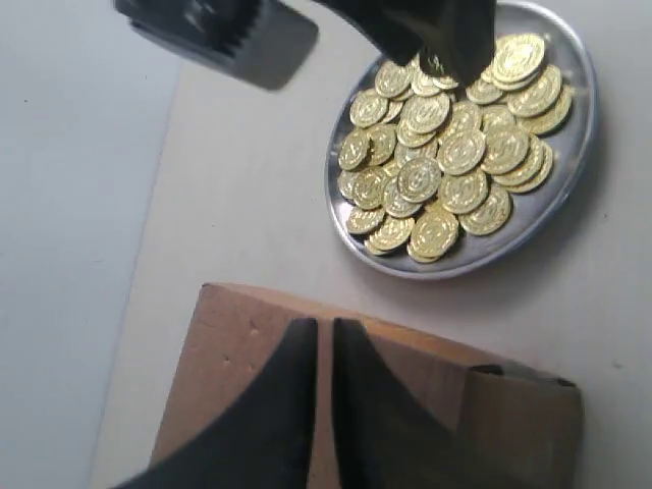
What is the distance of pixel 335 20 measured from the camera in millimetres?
494

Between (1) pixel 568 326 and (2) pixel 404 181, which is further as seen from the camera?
(2) pixel 404 181

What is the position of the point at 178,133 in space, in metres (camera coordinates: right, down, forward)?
(-0.189, -0.115, 0.657)

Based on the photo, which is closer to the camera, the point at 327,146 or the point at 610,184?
the point at 610,184

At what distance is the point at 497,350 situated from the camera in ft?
0.944

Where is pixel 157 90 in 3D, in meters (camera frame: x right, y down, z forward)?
(-0.224, -0.179, 0.682)

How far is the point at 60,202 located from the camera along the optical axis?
1.895ft

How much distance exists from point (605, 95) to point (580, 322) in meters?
0.131

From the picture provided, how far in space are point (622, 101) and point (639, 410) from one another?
0.534 feet

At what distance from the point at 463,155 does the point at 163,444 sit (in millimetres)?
260

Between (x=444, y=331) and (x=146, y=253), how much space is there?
0.428 metres

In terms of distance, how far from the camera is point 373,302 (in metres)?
0.359

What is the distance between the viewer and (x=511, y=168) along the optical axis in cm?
30.8

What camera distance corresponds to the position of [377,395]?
0.269 ft

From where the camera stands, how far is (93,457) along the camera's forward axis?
572 mm

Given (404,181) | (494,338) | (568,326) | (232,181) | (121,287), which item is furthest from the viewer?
(121,287)

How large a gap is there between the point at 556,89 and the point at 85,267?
1.716 feet

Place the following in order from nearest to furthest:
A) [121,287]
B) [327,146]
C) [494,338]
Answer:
1. [494,338]
2. [327,146]
3. [121,287]

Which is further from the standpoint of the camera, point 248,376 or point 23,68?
point 23,68

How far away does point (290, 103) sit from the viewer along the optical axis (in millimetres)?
504

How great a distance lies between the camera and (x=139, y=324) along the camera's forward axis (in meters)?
0.584

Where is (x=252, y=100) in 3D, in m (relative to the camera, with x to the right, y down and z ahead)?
(-0.079, -0.135, 0.556)

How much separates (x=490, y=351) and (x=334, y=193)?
17.5 centimetres
